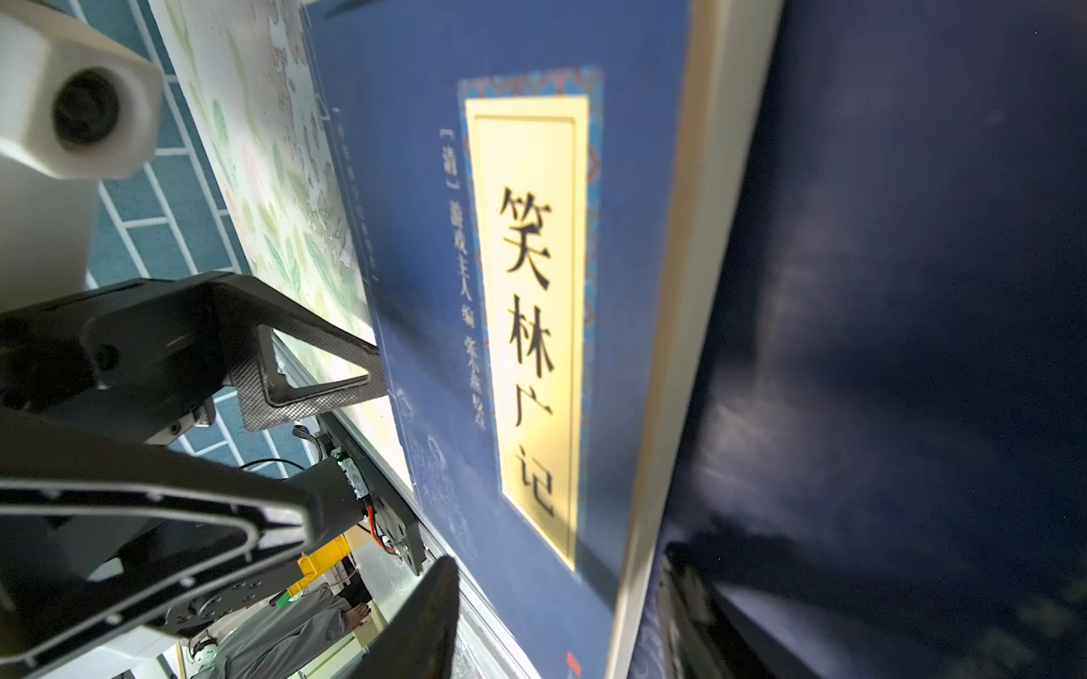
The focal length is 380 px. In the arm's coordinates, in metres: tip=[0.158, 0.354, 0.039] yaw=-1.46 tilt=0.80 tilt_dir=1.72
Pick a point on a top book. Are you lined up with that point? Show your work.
Top book: pixel (412, 235)
Where the gripper would land if lowered vertically: (557, 563)
Error right in the image: about -0.054 m
Error up in the image: about 0.067 m
Image right, in the arm's axes = (cos(yaw), sin(yaw)) = (cos(-1.46), sin(-1.46)) = (0.111, -0.994)
Image up, in the arm's axes = (-sin(yaw), cos(yaw)) = (0.994, 0.111)
Move = error right * image right + error up * image up = -0.054 * (0.111, -0.994) + 0.067 * (0.994, 0.111) = (0.061, 0.061) m
Target = tip + move = (0.158, 0.354) + (0.061, 0.061) = (0.219, 0.415) m
Length of the move = sqrt(0.061^2 + 0.061^2) = 0.086 m
Lined up (within 0.02 m)? 0.086 >= 0.02, so no
